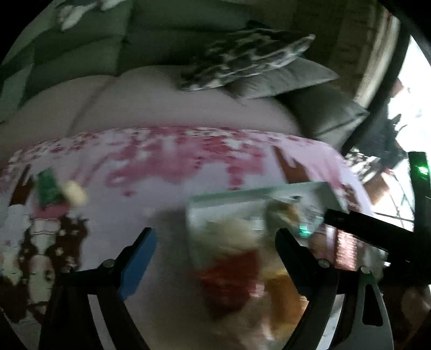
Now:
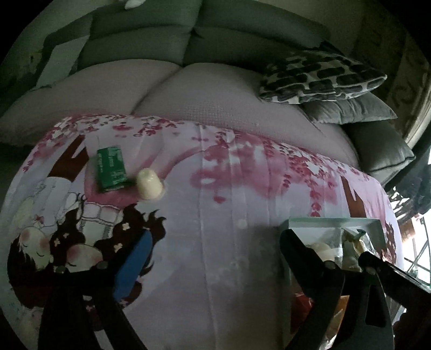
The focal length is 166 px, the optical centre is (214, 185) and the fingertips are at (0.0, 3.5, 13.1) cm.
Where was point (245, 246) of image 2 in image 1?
[154, 233]
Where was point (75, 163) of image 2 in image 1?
[26, 189]
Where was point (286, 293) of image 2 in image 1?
[196, 275]
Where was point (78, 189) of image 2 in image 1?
[29, 211]
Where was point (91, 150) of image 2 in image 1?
[35, 175]
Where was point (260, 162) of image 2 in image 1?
[170, 150]
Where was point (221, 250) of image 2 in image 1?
[131, 238]
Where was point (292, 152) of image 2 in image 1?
[209, 133]
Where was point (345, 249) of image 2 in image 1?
[271, 220]
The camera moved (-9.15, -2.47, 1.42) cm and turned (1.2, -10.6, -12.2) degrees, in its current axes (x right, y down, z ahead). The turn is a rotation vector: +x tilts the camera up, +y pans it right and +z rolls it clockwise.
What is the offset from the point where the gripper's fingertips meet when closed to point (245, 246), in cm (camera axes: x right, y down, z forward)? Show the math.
Same point in image 1: (154, 233)
Lens distortion: too large to triangulate
Estimated depth ≈ 19.7 cm
Right of the camera ≈ 3.9 cm
Down from the camera ≈ 7.8 cm
From the fingertips = (right, down, depth) - fingertips = (3.9, 7.8, 19.7) - (0.0, 3.5, 13.1) = (3.9, 4.3, 6.6) cm
Between the fingers? no
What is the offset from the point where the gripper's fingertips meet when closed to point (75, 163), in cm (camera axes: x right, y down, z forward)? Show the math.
Same point in image 1: (26, 189)
Lens distortion: too large to triangulate
Estimated depth ≈ 21.0 cm
Right of the camera ≈ -24.1 cm
Down from the camera ≈ -3.8 cm
From the fingertips = (right, down, depth) - fingertips = (-24.1, -3.8, 21.0) - (0.0, 3.5, 13.1) = (-24.1, -7.3, 7.9) cm
Between the fingers? no
